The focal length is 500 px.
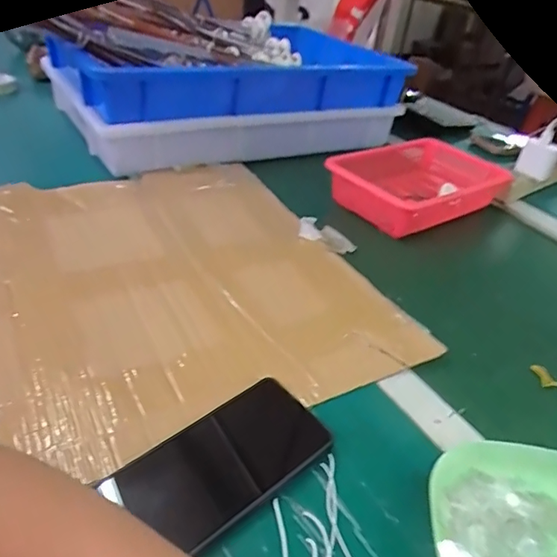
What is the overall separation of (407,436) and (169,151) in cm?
55.1

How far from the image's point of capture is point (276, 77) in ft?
2.468

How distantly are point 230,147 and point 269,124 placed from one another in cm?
7.2

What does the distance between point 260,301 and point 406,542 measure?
0.252 m

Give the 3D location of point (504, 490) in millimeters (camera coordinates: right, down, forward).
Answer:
(159, 149, 350)

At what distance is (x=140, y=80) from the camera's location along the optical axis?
0.609 meters

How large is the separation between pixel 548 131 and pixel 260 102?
1.477 feet

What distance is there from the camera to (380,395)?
1.404ft

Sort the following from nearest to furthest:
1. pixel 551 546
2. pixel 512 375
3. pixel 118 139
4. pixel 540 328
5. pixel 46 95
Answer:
pixel 551 546, pixel 512 375, pixel 540 328, pixel 118 139, pixel 46 95

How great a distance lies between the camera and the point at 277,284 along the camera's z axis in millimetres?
510

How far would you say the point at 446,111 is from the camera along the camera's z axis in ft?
3.487

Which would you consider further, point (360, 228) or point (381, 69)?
point (381, 69)

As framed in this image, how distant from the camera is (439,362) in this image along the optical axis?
46.5 centimetres

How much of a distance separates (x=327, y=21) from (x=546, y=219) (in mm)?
810

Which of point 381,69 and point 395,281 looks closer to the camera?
point 395,281

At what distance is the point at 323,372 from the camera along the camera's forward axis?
1.421 ft

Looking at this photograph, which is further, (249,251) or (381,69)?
(381,69)

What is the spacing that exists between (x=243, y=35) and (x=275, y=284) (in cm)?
64.7

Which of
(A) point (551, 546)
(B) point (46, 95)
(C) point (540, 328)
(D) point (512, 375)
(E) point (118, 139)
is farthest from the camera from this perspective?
(B) point (46, 95)

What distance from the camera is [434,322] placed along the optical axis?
1.740 feet

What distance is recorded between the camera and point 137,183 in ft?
2.246

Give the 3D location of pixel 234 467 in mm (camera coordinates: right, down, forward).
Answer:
(-32, 135, 354)

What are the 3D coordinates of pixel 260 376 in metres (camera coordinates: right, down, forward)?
(-0.015, 0.081, 0.411)
